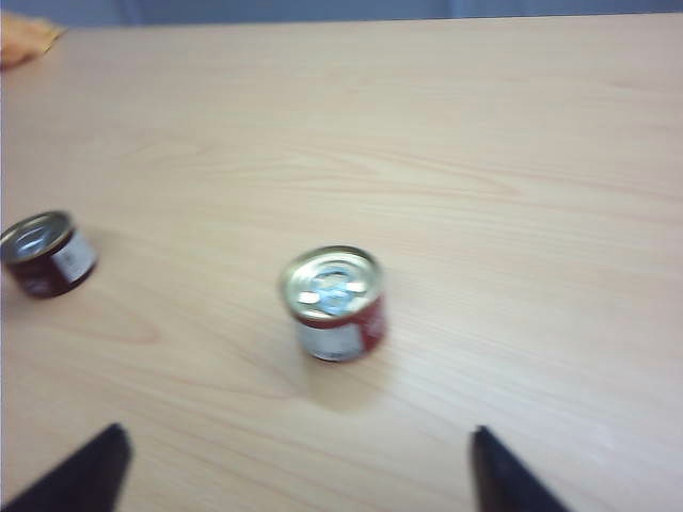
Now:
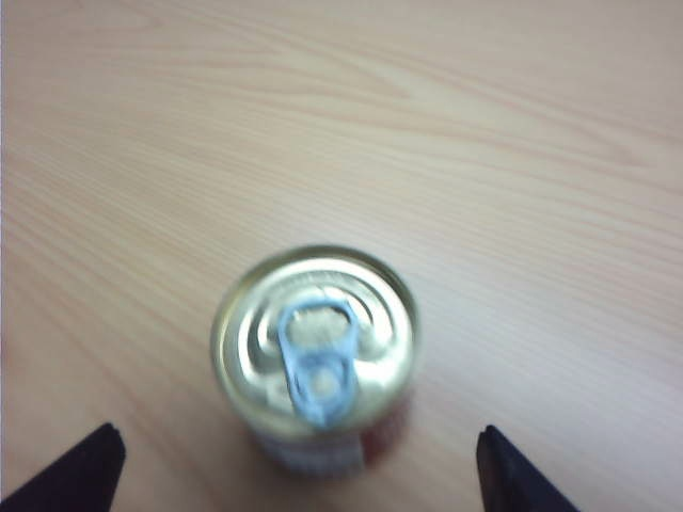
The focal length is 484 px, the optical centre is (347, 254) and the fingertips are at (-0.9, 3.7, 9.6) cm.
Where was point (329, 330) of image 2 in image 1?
[336, 281]
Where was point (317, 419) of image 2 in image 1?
[332, 311]
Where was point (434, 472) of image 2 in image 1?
[401, 352]
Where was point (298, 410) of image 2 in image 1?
[323, 309]
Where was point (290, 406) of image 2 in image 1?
[319, 309]
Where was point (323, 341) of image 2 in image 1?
[334, 285]
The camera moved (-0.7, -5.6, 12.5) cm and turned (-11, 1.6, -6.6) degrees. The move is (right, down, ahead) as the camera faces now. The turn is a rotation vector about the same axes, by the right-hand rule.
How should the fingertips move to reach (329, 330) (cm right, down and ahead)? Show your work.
In image 1: (336, 281)
Lens distortion: small
Without the rotation = (336, 281) rotated by (11, -1.6, 6.6) degrees = (325, 186)
Shift in y = 186 - 330 = -144 px
Pixels from centre = 186 - 254 = -68 px
Depth = (focal length · move down - pixels from centre · move ahead) / shift = (484 · (-5.6) - (-68) · 12.5) / (-144) = (-2710.4 - (-850)) / (-144) = -1860.4 / (-144) = 12.9 cm
Right of the camera = (x - centre x) · depth / focal length = (329 - 347) · 12.9 / 484 = -0.5 cm
Down from the camera = (y - centre y) · depth / focal length = (330 - 254) · 12.9 / 484 = 2.0 cm
Offset = (right, down, depth) - fingertips = (-0.5, 2.0, 12.9) - (-0.9, 3.7, 9.6) = (0.4, -1.7, 3.3) cm
Between the fingers? no
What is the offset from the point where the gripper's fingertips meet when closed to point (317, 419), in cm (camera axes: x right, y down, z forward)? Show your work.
In image 1: (332, 311)
Lens distortion: small
Without the rotation = (332, 311) rotated by (11, -1.6, 6.6) degrees = (317, 215)
Shift in y = 215 - 419 = -204 px
Pixels from centre = 215 - 254 = -39 px
Depth = (focal length · move down - pixels from centre · move ahead) / shift = (484 · (-5.6) - (-39) · 12.5) / (-204) = (-2710.4 - (-487.5)) / (-204) = -2222.9 / (-204) = 10.9 cm
Right of the camera = (x - centre x) · depth / focal length = (317 - 347) · 10.9 / 484 = -0.7 cm
Down from the camera = (y - centre y) · depth / focal length = (419 - 254) · 10.9 / 484 = 3.7 cm
Offset = (right, down, depth) - fingertips = (-0.7, 3.7, 10.9) - (-0.9, 3.7, 9.6) = (0.2, 0.0, 1.3) cm
Between the fingers? maybe
